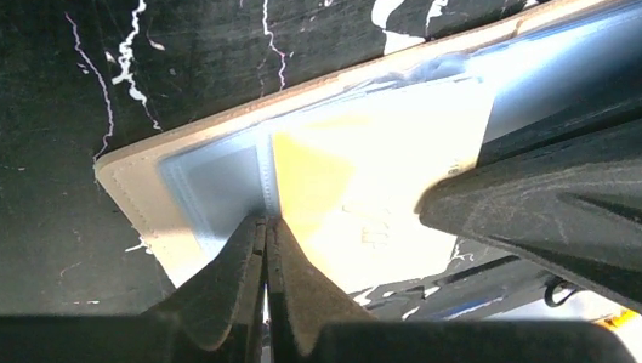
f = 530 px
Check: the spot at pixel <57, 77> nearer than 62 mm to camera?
No.
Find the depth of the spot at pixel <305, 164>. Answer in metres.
I'd say 0.134 m.
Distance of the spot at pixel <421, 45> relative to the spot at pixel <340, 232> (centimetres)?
Straight line: 6.7 cm.
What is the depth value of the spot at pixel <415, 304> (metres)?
Around 0.350 m.
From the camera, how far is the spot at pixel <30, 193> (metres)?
It's 0.110 m away.
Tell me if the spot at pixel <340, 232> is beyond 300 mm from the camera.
No.
